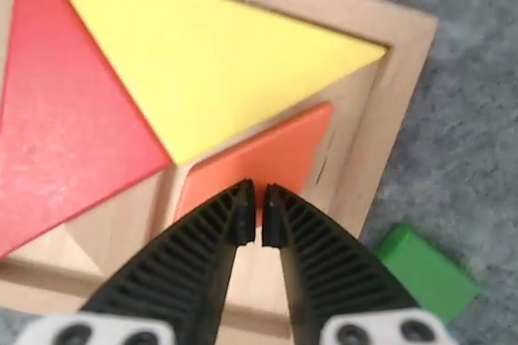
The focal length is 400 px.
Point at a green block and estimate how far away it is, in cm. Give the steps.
Position in the image: (439, 284)
Edge pixels: (385, 238), (463, 307)
Span in pixels = sqrt((463 - 385)^2 + (307 - 238)^2) = 104 px
Real span ≈ 3.5 cm
Distance = focal length * real span / span in pixels = 400 * 3.5 / 104 = 13.5 cm
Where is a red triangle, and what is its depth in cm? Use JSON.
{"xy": [75, 142], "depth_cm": 11.5}
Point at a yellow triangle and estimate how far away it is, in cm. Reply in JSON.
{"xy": [209, 64], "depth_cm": 11.2}
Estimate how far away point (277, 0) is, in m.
0.11
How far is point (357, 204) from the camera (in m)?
0.12
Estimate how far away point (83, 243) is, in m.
0.13
